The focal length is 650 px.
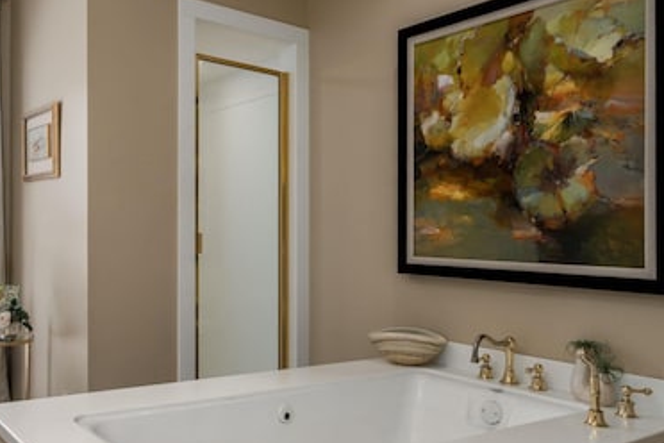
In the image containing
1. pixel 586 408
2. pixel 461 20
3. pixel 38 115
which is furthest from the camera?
pixel 38 115

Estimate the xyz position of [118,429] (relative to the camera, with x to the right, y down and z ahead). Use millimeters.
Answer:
(-617, 604, 1790)

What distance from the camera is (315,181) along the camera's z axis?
3.44m

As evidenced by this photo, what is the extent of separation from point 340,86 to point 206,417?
1.89m

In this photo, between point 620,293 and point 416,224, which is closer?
point 620,293

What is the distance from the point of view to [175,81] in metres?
3.00

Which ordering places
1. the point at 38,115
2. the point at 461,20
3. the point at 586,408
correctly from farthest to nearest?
the point at 38,115, the point at 461,20, the point at 586,408

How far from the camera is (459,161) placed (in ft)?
8.89

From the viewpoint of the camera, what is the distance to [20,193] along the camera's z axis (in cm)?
355

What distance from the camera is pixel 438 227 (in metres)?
2.79

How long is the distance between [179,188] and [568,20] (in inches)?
67.4

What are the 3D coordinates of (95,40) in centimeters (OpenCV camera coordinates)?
(-103, -79, 275)

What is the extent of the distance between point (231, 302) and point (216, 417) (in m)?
1.71

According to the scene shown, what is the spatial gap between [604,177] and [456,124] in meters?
0.64

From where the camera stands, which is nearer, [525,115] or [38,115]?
[525,115]

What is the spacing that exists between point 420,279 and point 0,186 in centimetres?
246

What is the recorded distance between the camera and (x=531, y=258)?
249cm

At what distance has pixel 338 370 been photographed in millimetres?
2583

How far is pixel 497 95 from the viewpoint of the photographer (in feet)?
8.54

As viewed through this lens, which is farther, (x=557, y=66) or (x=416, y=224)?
(x=416, y=224)

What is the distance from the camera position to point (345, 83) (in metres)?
3.29

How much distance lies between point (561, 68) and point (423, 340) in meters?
1.13

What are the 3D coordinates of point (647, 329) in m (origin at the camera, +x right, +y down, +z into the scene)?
(0.99, 0.35, 2.23)
